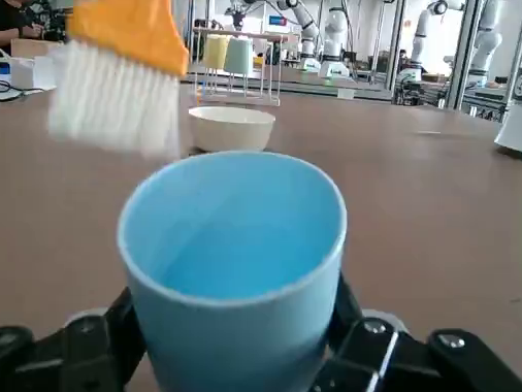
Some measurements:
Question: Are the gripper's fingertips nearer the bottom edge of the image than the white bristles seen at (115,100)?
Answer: Yes.

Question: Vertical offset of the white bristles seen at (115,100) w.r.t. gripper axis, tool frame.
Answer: Up: 2.8 inches.

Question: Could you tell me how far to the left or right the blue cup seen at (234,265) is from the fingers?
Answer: Left: 0.1 inches.

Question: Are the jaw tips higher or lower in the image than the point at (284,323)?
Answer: Higher.

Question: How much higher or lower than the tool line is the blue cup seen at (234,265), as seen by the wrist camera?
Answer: Up: 0.3 inches.

